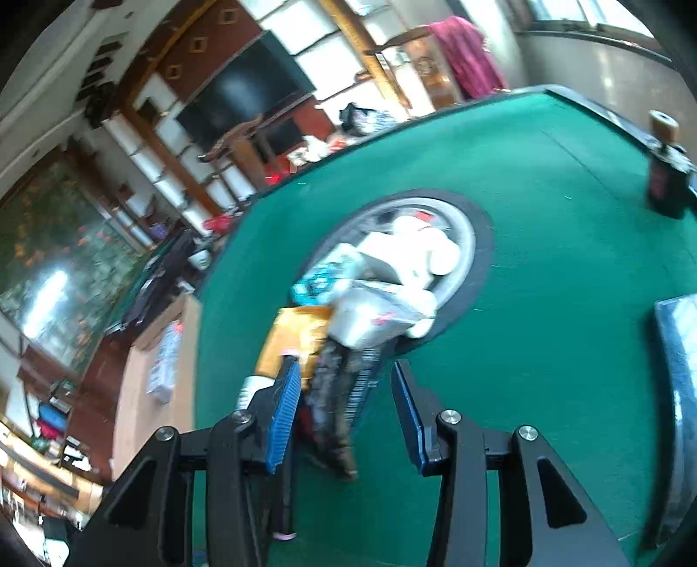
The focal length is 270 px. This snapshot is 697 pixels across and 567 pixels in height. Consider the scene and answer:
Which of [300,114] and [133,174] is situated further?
[133,174]

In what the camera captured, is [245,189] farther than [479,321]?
Yes

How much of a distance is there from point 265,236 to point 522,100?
2.025ft

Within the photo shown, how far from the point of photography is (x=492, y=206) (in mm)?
239

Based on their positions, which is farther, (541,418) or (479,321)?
(479,321)

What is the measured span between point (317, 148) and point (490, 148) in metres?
1.706

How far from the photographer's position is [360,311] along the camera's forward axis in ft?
0.557

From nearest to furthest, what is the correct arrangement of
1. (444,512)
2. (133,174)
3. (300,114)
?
(444,512) → (300,114) → (133,174)

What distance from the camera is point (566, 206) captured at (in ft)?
0.603

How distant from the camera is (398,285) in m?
0.193

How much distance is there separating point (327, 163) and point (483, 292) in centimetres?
54.9

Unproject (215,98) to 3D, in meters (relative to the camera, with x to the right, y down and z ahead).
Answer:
(-1.096, -1.682, 1.650)

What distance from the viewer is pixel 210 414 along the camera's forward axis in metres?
0.270

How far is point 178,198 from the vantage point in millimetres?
2559

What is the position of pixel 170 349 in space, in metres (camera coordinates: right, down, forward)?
(-0.274, 0.083, 0.358)

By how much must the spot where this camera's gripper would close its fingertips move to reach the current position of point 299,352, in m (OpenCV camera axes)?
(-0.039, 0.010, 0.090)

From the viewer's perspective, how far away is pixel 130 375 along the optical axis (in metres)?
0.388

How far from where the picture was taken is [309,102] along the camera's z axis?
69.86 inches

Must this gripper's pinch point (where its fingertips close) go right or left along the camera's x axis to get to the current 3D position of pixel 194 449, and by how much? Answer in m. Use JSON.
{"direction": "left", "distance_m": 0.047}

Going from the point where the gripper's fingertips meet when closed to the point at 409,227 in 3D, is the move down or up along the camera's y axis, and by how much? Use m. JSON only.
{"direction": "up", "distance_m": 0.094}

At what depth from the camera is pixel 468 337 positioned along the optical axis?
17.6 centimetres

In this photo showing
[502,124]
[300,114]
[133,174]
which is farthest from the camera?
[133,174]

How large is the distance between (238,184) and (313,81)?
54.36 inches

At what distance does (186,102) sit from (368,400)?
278.9 cm

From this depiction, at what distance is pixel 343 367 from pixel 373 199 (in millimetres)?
274

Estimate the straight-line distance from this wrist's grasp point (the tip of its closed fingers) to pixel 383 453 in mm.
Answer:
76

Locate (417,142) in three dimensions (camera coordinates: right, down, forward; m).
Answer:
(0.134, -0.284, 0.430)
